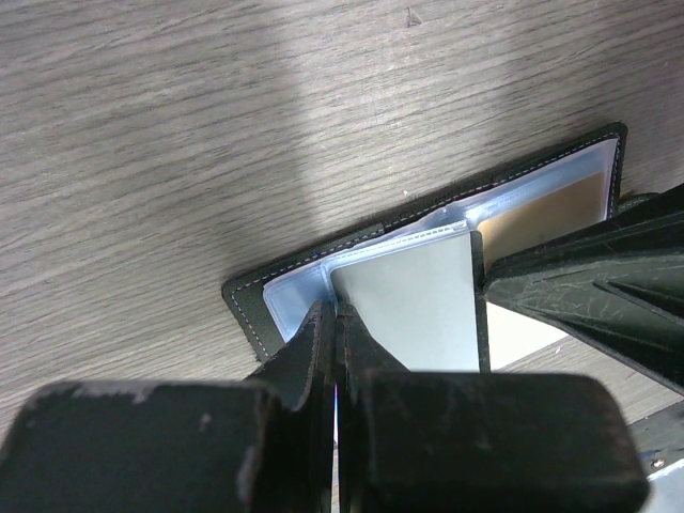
Distance of pixel 457,44 relative to pixel 290,216?
[A] 3.6 cm [B] 7.1 cm
B
Work out how far pixel 382,279 is from the camera's viewpoint.
[A] 6.9 cm [B] 14.7 cm
B
Under 1 cm from the camera, pixel 541,479?
[A] Yes [B] No
B
Could you work out the distance between pixel 382,279 and pixel 435,148?
[A] 2.2 cm [B] 22.6 cm [C] 4.8 cm [D] 10.4 cm
C
